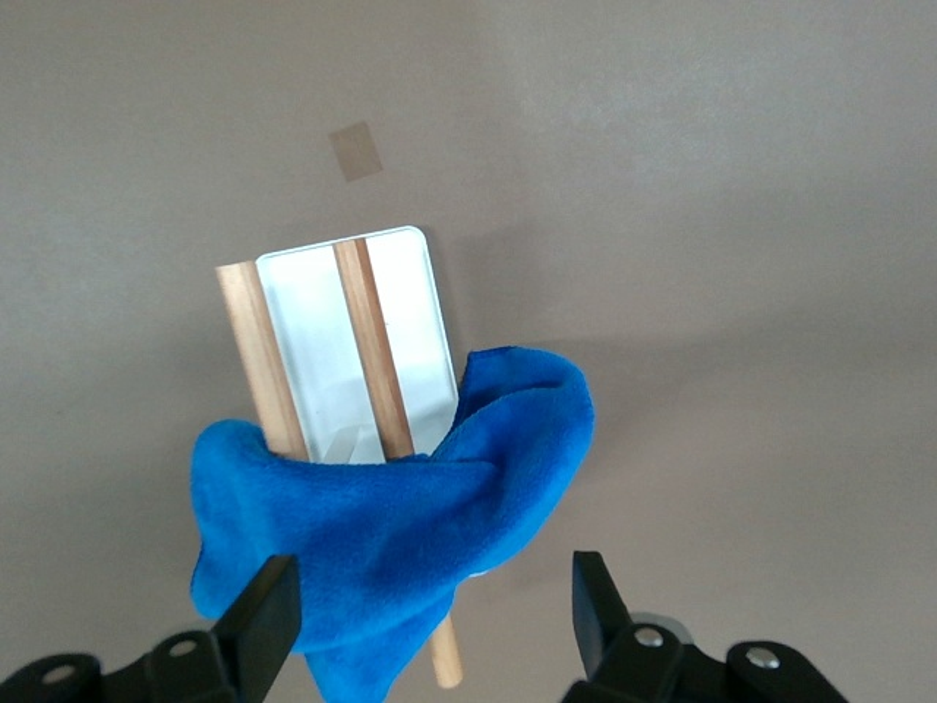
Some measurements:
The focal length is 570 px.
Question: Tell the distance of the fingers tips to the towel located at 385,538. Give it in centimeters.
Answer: 7cm

